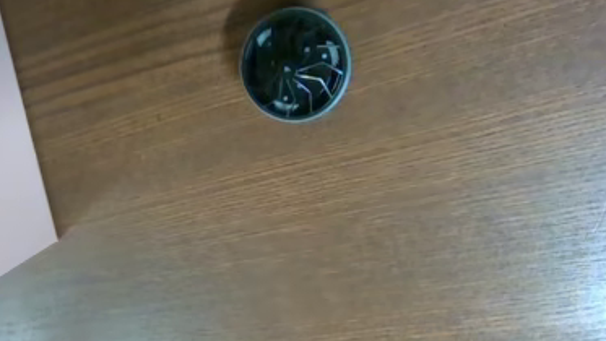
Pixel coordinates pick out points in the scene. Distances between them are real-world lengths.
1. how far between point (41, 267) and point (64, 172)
Roughly 7.3 centimeters in a straight line.
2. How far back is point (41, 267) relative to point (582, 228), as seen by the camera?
Close to 6.2 centimeters.
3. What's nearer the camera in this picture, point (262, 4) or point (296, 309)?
That would be point (262, 4).
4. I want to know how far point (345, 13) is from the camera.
26.5 centimeters or so.
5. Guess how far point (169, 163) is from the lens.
Maybe 30.1 centimeters.
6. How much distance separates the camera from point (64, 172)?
About 31.4 centimeters.
